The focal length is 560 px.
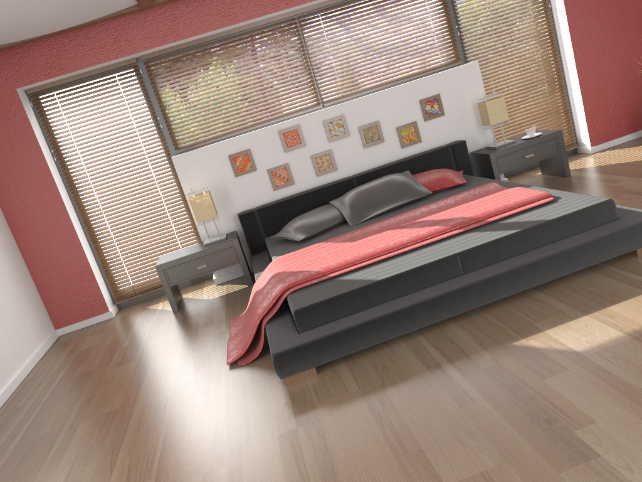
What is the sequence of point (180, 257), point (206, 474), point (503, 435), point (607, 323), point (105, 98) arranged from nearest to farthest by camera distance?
point (503, 435)
point (206, 474)
point (607, 323)
point (180, 257)
point (105, 98)

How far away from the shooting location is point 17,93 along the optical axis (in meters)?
4.59

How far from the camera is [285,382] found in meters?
2.80

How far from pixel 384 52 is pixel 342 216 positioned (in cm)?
186

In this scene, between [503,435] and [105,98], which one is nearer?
[503,435]

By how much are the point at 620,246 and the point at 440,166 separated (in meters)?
2.29

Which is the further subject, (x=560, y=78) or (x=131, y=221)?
(x=560, y=78)

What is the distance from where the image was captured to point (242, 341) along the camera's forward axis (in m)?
3.31

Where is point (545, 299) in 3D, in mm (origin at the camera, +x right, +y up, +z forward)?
(1132, -296, 2807)

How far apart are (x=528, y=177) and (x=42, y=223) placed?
14.7 feet

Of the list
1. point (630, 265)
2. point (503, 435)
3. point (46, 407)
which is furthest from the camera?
point (46, 407)

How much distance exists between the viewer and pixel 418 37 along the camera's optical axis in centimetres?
530

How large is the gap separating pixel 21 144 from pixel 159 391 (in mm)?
2769

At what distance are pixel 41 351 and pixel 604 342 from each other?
13.6ft

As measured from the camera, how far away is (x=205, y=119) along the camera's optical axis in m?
5.04

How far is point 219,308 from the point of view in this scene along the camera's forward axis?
4.34 meters

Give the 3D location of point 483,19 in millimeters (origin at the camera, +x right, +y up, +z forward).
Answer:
(1552, 2122, 5324)

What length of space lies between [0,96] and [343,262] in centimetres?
335

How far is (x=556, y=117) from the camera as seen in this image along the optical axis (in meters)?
5.62

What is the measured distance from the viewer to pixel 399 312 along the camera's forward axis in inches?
109

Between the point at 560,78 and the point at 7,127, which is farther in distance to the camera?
the point at 560,78

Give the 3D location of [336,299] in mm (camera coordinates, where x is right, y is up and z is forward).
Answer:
(79, -298, 2858)

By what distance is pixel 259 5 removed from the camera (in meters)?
4.78
